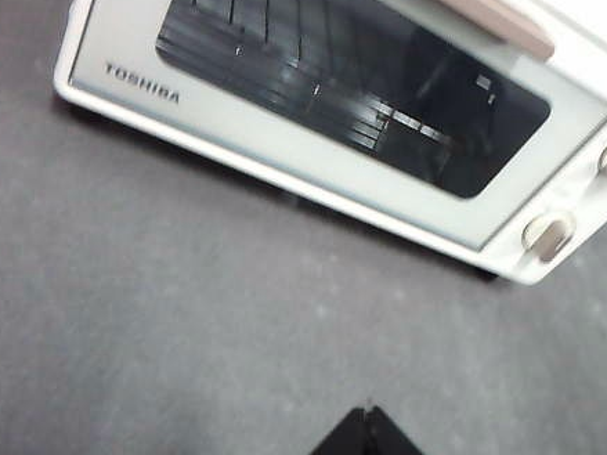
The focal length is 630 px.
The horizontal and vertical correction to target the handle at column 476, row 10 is 53 mm right and 96 mm up.
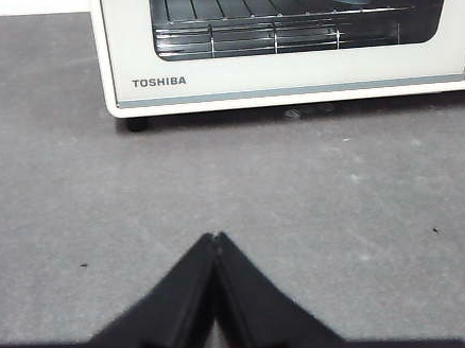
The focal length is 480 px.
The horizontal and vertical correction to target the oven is 84 mm right and 38 mm up.
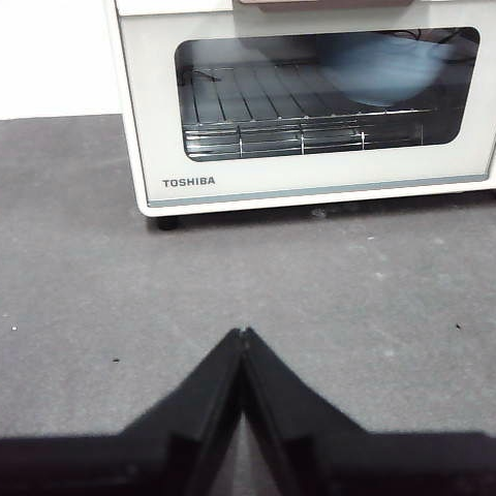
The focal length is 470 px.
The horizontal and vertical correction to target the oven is 124 mm right and 49 mm up.
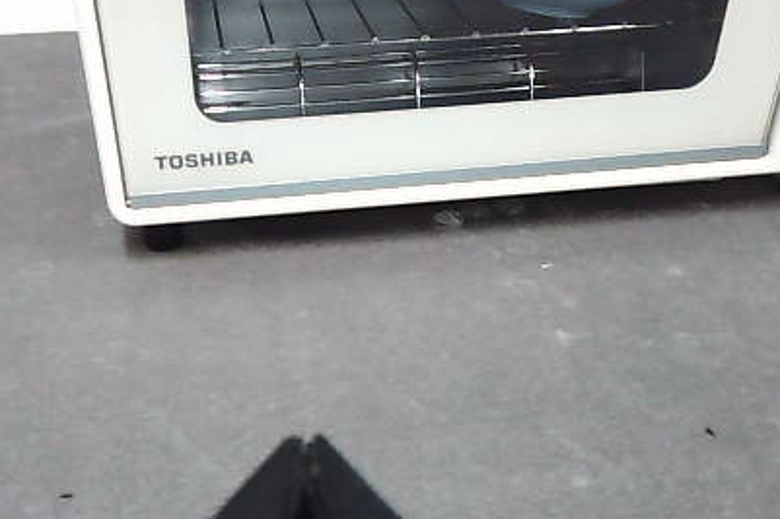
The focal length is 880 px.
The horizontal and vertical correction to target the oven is 63 mm right and 30 mm up.
